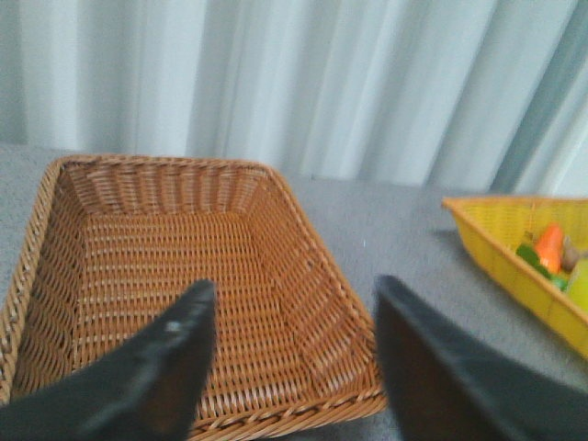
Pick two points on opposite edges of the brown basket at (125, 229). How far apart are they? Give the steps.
Actual span ≈ 24.2 cm
Opposite edges: (9, 290), (363, 306)
Span in the image = sqrt((363 - 9)^2 + (306 - 290)^2) = 354 px
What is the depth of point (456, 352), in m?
0.076
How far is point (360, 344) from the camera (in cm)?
32.4
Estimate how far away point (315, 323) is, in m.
0.366
